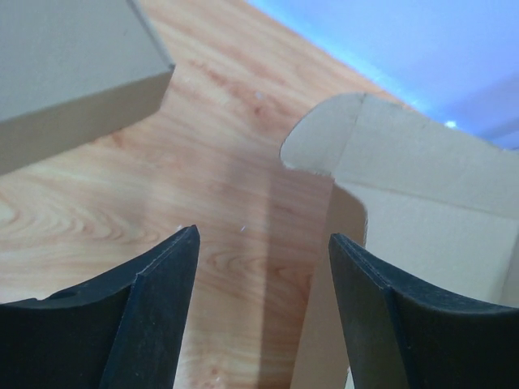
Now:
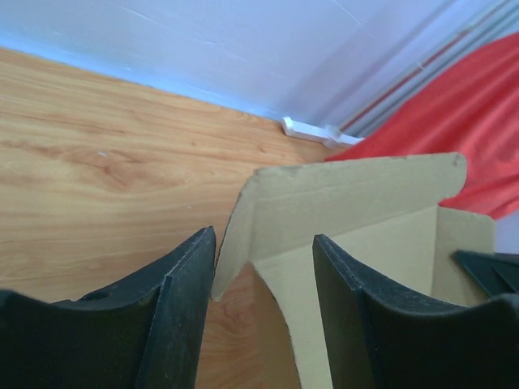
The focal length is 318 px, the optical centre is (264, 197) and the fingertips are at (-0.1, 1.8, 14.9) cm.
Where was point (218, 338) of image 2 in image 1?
[293, 300]
